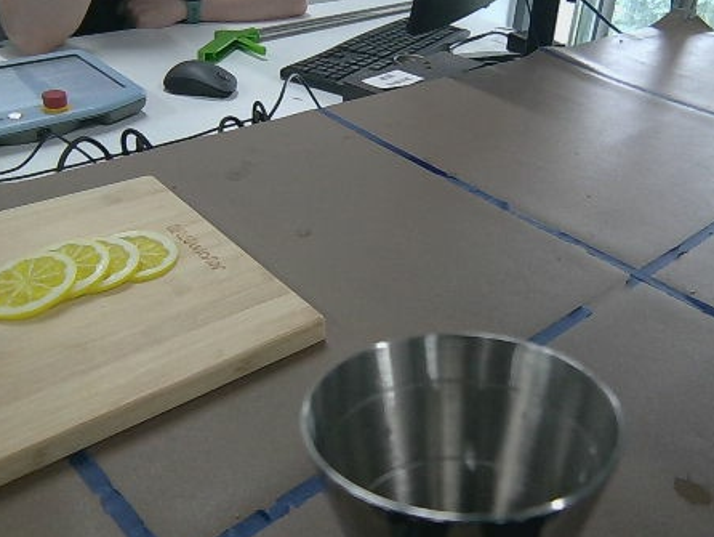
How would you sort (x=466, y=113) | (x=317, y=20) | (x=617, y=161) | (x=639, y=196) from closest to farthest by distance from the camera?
1. (x=639, y=196)
2. (x=617, y=161)
3. (x=466, y=113)
4. (x=317, y=20)

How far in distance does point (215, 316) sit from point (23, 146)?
0.575 meters

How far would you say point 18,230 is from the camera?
1.742 ft

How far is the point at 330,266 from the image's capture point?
547 mm

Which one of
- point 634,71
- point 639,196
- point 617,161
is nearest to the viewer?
point 639,196

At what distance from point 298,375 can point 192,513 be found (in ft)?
0.358

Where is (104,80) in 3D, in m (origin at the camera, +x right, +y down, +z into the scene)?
(-0.347, -0.259, 1.039)

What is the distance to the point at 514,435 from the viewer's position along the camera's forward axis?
13.4 centimetres

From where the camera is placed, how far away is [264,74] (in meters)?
1.190

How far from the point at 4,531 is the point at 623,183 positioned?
22.66 inches

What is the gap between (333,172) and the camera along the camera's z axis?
678 mm

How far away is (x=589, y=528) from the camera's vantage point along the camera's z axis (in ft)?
1.188

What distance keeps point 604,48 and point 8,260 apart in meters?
0.900

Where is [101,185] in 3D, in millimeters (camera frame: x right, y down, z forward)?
(-211, -69, 626)

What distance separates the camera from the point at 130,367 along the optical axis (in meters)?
0.418

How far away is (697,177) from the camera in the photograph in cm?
71.9

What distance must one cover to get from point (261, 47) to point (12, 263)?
85.2cm

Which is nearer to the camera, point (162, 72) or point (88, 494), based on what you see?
point (88, 494)

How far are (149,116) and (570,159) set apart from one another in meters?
0.579

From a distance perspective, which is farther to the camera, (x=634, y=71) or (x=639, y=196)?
(x=634, y=71)

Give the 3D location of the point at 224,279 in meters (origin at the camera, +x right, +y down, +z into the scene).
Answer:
(-0.087, 0.007, 0.494)

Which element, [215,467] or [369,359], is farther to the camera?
[215,467]

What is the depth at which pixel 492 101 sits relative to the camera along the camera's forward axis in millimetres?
862
